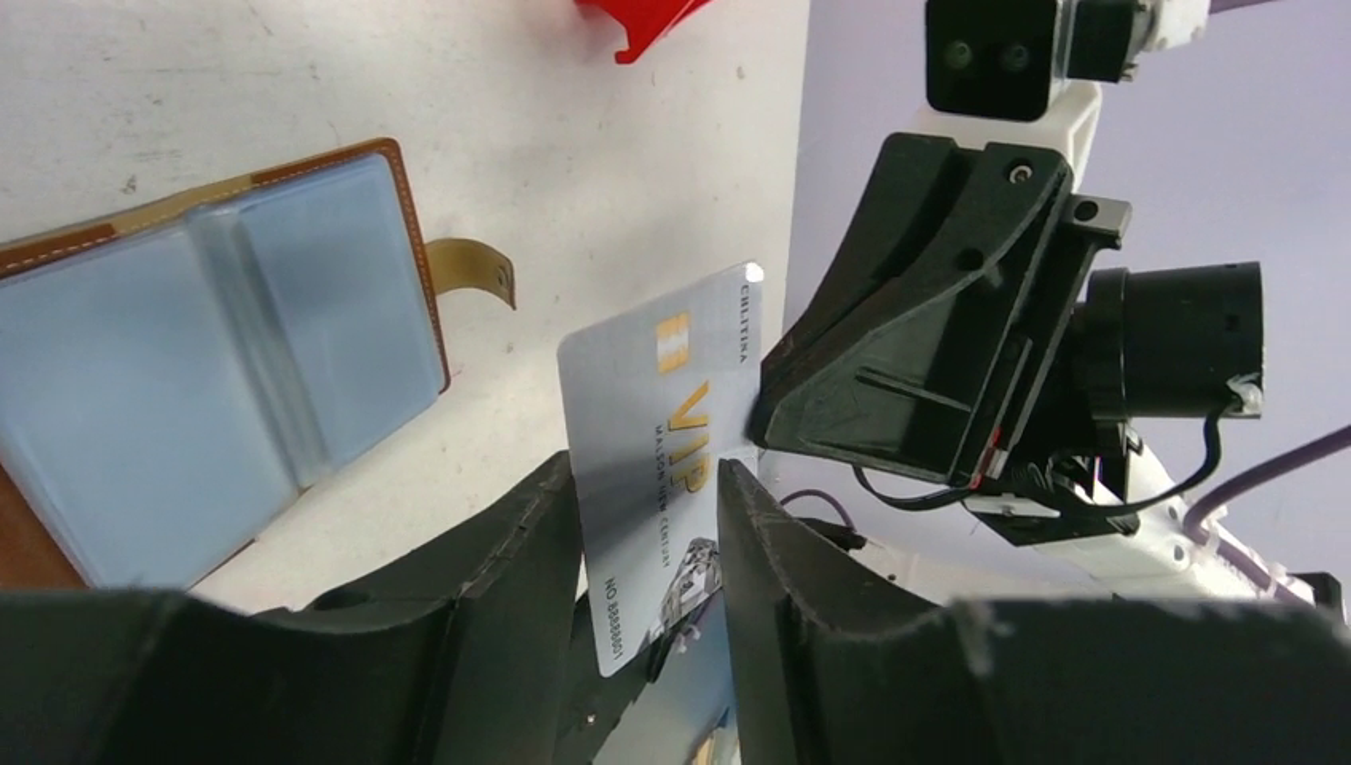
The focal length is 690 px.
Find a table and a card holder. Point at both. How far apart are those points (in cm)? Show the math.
Table: at (319, 80), depth: about 21.6 cm
Card holder: at (303, 303), depth: about 21.4 cm
Offset across the image: about 7.1 cm
Depth offset = 21.6 - 21.4 = 0.2 cm
Total distance = sqrt(offset across the image^2 + depth offset^2) = sqrt(7.1^2 + 0.2^2) = 7.1 cm
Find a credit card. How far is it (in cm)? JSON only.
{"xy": [661, 423], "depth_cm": 14.2}
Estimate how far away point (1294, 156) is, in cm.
56.4
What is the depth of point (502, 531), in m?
0.097
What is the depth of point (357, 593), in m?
0.075
